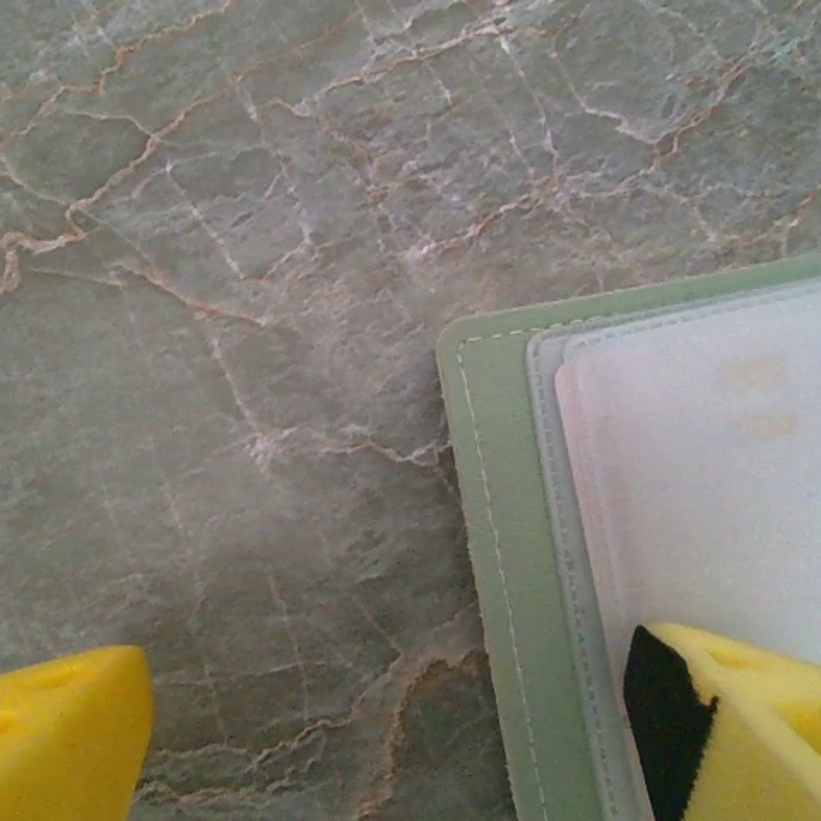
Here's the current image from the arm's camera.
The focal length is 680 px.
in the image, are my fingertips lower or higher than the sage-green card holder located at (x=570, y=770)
Higher

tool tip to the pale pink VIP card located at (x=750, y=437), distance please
0.061 meters

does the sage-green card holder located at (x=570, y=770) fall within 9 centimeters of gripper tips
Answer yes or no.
Yes

